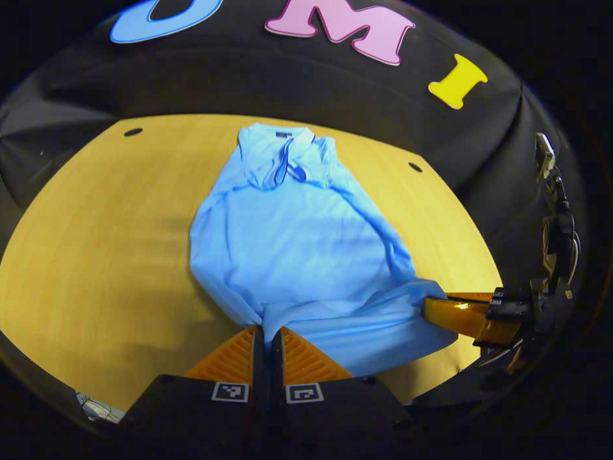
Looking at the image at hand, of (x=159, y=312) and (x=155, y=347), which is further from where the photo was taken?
(x=159, y=312)

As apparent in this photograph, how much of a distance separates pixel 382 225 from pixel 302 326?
0.762 feet

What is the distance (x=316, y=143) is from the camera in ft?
1.570

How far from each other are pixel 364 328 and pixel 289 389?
5.48 inches

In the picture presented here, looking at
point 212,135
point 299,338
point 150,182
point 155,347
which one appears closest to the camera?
point 299,338

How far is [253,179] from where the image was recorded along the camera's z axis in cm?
32.0

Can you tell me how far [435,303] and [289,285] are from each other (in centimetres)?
17.5

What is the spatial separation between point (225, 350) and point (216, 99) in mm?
618

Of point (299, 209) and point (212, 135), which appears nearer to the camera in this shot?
point (299, 209)

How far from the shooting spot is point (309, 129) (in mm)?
501

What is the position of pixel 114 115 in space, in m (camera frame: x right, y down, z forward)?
(-0.553, -0.418, 0.337)

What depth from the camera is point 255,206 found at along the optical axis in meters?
0.293

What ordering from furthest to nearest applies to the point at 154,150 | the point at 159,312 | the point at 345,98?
the point at 345,98 > the point at 154,150 > the point at 159,312

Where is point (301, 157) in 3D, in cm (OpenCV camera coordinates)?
(-0.5, -17.0, 41.2)

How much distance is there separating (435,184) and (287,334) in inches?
26.37

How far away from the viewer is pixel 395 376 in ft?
0.597

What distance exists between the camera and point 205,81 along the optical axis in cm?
35.9

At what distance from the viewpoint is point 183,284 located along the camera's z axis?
197 mm

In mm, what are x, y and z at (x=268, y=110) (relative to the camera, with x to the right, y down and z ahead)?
(-91, -386, 502)

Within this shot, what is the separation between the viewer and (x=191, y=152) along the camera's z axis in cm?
34.8

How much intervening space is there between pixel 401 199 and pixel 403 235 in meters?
0.122

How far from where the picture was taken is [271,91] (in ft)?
1.428

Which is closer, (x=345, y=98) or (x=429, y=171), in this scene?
(x=345, y=98)
